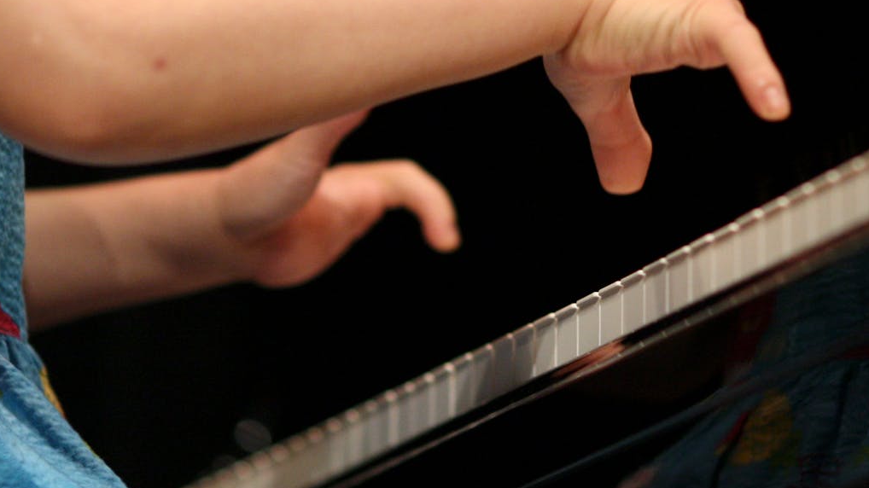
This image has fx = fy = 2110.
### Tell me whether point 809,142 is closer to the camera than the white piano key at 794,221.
Nope.

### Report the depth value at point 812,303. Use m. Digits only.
0.720

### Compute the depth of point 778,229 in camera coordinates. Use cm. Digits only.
76.1

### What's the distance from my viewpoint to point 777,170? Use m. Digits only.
1.002

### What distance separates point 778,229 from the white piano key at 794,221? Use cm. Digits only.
0.8

